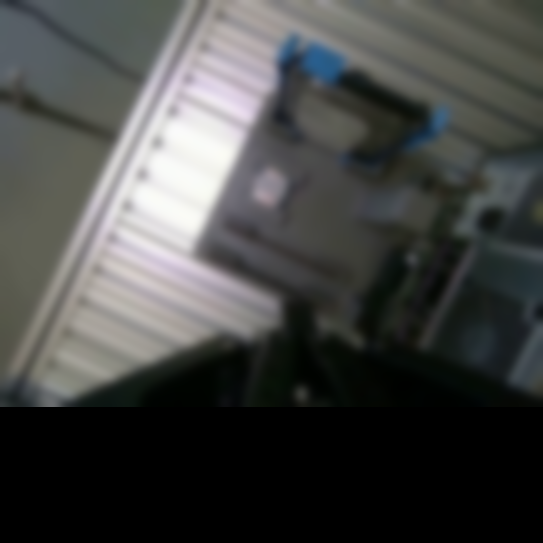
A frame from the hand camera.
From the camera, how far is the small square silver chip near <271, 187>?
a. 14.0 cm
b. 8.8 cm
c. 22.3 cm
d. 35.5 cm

d.

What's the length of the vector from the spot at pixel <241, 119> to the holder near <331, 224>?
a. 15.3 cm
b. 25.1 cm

a.

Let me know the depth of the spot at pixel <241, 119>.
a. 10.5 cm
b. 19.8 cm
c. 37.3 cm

c.

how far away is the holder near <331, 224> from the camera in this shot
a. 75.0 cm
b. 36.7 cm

b.

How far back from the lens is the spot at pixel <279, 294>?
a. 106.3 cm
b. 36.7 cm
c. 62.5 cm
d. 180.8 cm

b.

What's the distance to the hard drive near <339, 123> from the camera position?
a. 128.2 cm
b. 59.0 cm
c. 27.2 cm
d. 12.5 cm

c.

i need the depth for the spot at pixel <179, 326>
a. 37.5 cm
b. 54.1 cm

a.

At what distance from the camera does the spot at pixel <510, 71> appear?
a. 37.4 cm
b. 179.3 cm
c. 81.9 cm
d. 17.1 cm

a.

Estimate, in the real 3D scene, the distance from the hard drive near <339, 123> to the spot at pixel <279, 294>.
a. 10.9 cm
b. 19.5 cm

b.

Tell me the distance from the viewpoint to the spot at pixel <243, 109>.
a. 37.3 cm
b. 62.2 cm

a.

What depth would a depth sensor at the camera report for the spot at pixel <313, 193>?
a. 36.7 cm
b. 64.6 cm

a.

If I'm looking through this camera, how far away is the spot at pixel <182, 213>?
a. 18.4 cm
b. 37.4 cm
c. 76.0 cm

b.

